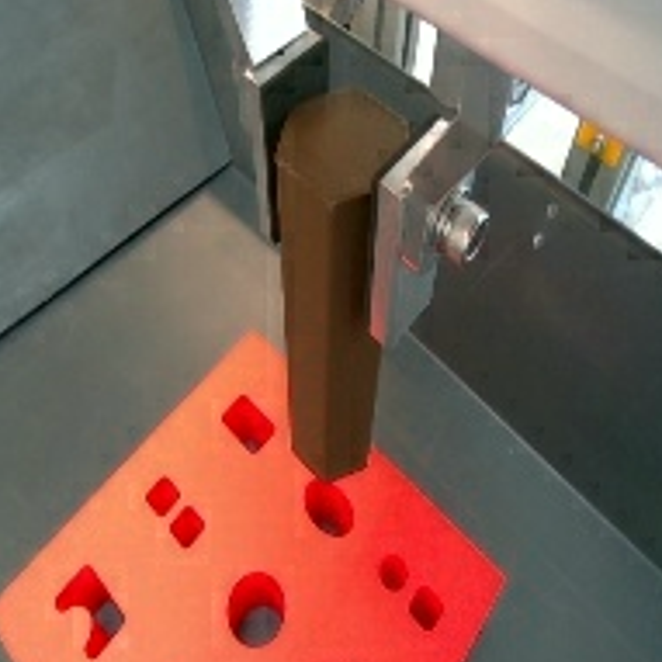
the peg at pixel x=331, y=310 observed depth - 13.7cm
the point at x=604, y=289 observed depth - 34.2cm
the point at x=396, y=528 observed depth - 35.2cm
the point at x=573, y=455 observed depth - 41.5cm
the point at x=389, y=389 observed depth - 46.5cm
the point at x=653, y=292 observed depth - 32.0cm
